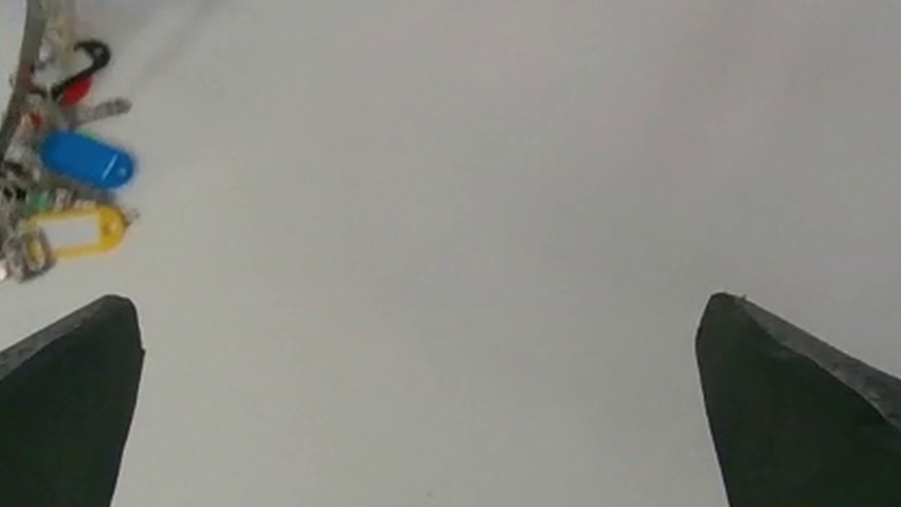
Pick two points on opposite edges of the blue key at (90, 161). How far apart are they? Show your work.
Real size ≈ 4.9 cm
Opposite edges: (39, 144), (132, 175)
Size in pixels = sqrt((132 - 39)^2 + (175 - 144)^2) = 98 px
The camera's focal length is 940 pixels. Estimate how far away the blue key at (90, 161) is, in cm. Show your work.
Depth = focal length * real size / size in pixels = 940 * 4.9 / 98 = 47.0 cm
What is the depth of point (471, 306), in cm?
43.0
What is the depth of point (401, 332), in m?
0.424
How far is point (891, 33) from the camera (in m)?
0.495
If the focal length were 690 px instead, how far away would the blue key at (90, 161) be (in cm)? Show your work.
Depth = focal length * real size / size in pixels = 690 * 4.9 / 98 = 34.5 cm
